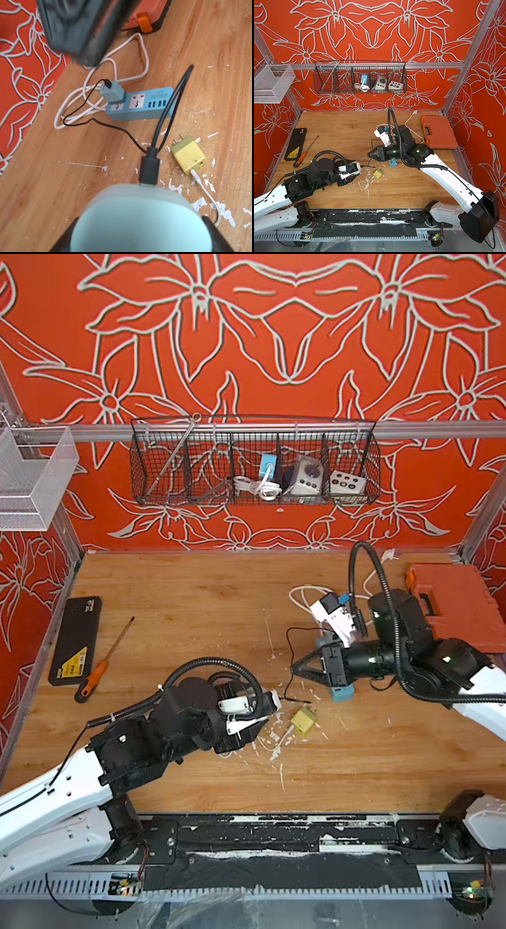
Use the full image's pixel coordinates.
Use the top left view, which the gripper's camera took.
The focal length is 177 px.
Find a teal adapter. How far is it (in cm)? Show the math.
Pixel: (112, 92)
Endpoints: (100, 88), (125, 96)
Size in the image = √((125 - 100)² + (96 - 88)²) = 26 px
Actual size ≈ 5.4 cm
Depth = focal length × actual size / size in the image = 177 × 5.4 / 26 = 36.8 cm
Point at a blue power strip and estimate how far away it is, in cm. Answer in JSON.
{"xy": [140, 104], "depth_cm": 36.6}
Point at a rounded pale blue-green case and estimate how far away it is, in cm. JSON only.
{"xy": [140, 235], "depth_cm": 6.8}
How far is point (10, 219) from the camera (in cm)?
42.6
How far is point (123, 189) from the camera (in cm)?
7.8
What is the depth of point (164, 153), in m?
0.325
